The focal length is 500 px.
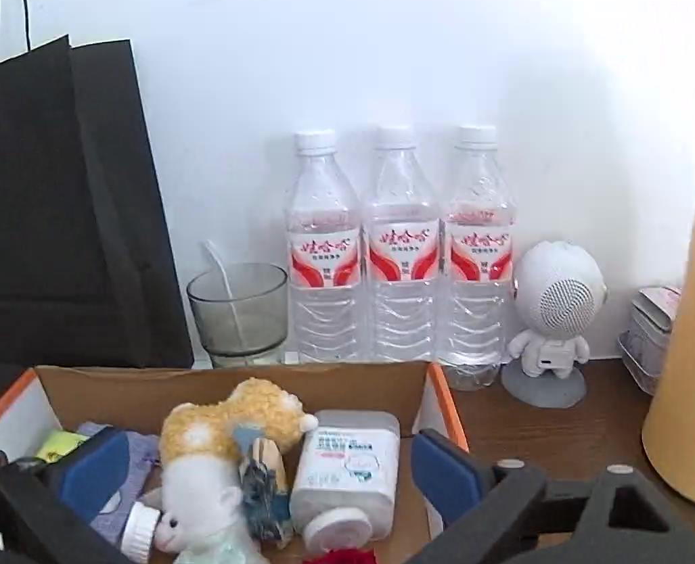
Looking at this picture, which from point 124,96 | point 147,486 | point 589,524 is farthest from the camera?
point 124,96

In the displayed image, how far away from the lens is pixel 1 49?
360 mm

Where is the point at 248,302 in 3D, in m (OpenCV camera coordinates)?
(-0.076, 0.016, 0.384)

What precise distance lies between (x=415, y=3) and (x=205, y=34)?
17.2cm

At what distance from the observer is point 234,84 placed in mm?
387

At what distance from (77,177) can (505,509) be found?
329 millimetres

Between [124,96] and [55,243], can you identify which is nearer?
[55,243]

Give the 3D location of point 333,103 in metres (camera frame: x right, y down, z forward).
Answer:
(-0.008, -0.145, 0.392)

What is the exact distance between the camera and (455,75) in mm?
380

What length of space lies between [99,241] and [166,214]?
0.383ft

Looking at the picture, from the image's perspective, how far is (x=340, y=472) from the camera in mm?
285

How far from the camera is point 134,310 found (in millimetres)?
361

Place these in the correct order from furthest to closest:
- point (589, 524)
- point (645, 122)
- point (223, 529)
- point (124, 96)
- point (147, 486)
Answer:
point (645, 122) → point (124, 96) → point (147, 486) → point (223, 529) → point (589, 524)

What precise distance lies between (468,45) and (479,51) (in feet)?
0.03

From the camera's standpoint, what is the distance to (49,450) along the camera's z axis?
0.31 metres

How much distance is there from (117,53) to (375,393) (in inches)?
13.06

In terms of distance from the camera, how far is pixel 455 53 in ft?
1.22

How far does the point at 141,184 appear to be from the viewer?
38.2 centimetres

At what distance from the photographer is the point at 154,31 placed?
0.37 metres

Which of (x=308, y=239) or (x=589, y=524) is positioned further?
(x=308, y=239)

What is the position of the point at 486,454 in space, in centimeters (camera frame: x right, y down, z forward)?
(10.8, 12.7, 35.3)

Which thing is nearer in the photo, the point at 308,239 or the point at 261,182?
the point at 308,239

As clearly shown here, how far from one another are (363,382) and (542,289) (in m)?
0.16
